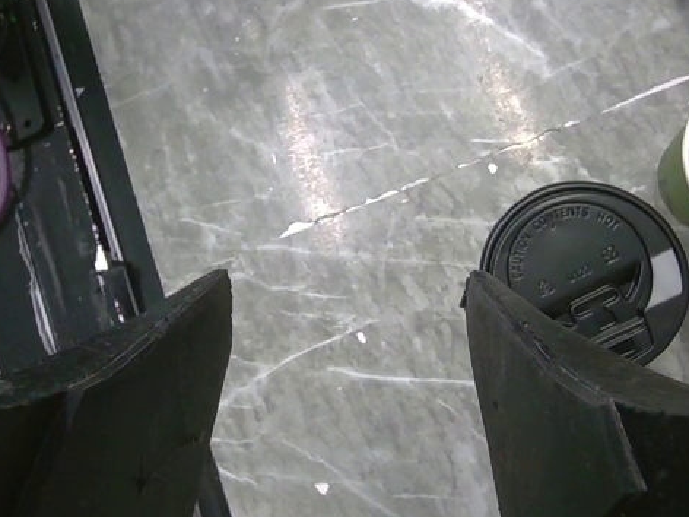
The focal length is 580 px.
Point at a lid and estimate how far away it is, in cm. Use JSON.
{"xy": [583, 250], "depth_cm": 24.9}
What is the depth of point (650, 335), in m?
0.238
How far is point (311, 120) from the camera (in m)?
0.407
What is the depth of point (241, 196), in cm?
41.6
